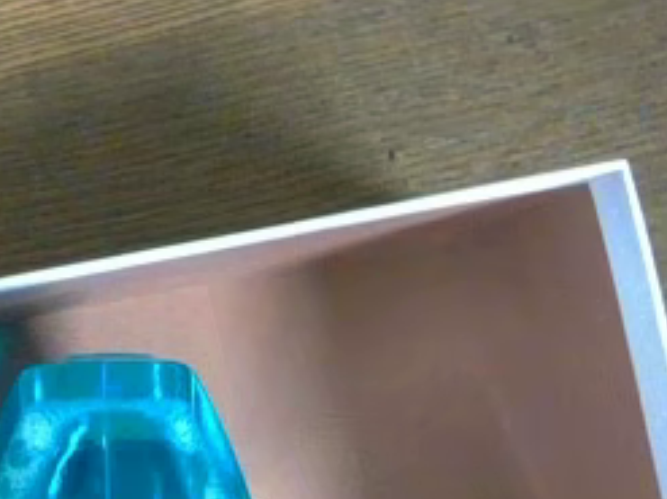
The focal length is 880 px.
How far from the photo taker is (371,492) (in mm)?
267

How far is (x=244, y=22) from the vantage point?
0.917 ft

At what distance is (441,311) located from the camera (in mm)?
279

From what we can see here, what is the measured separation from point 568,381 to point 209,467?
15.2 cm

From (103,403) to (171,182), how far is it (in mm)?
174

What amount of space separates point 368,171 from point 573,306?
8.4 cm

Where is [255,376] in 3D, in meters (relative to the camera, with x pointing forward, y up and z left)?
(0.266, -0.038, 0.024)

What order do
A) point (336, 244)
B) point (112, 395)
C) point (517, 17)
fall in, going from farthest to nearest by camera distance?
point (517, 17) → point (336, 244) → point (112, 395)

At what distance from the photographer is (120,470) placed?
9.2cm

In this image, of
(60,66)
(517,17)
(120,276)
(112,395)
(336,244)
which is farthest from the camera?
(517,17)

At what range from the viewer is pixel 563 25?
0.306 meters

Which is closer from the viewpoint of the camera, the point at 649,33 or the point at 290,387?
the point at 290,387

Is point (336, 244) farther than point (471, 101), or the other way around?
point (471, 101)

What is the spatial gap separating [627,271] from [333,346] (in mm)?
98

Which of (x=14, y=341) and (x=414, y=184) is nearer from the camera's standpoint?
(x=14, y=341)

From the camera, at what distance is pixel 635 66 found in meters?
0.310

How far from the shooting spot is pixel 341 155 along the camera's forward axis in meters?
0.281

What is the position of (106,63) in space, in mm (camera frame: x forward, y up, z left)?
(266, 57, 69)

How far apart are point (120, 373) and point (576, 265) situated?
5.44 inches

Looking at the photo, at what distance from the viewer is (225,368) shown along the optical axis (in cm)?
26.4

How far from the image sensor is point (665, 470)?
0.195 metres

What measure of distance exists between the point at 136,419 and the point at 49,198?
174 mm

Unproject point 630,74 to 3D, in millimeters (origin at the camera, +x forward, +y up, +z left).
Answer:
(309, 54, -89)
